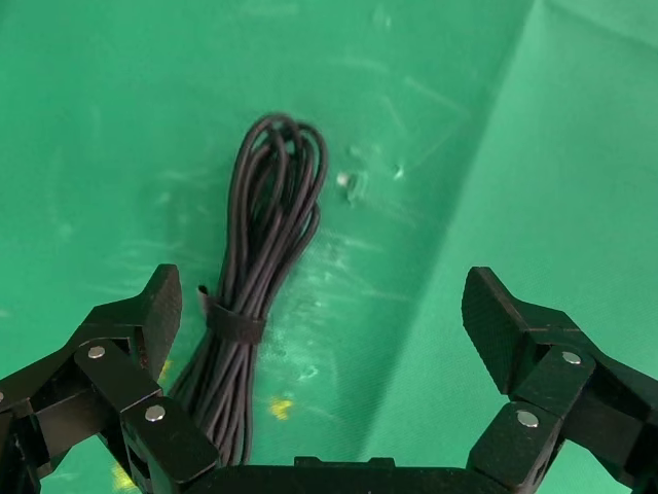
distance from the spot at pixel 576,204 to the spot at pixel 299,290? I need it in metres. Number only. 0.140
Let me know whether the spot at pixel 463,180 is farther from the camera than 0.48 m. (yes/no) No.
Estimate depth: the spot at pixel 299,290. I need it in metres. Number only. 0.213
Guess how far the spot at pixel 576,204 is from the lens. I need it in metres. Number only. 0.224
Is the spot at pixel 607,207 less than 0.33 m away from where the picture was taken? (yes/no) Yes.
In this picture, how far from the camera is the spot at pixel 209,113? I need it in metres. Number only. 0.203
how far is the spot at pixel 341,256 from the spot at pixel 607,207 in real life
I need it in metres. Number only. 0.131
